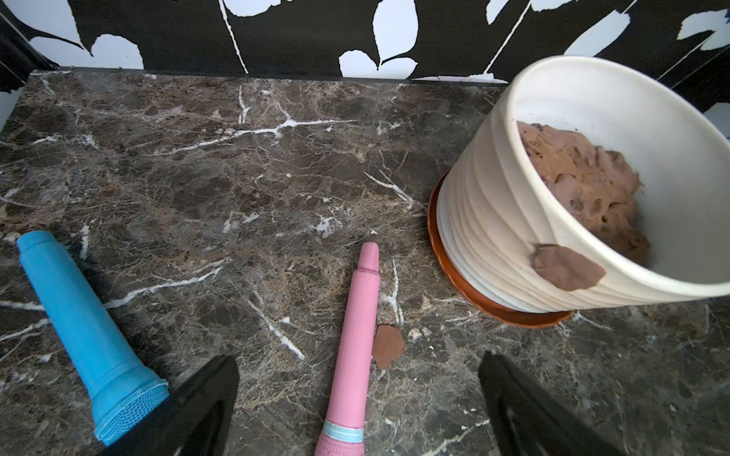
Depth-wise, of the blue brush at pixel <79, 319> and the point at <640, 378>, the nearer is the blue brush at pixel <79, 319>.
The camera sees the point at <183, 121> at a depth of 14.2 inches.
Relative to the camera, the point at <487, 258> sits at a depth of 9.4 inches.
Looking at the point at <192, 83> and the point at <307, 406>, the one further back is the point at <192, 83>.
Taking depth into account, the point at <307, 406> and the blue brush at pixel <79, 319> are 8.6 inches apart.
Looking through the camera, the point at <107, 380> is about 8.2 inches away.
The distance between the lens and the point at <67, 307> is 9.1 inches.
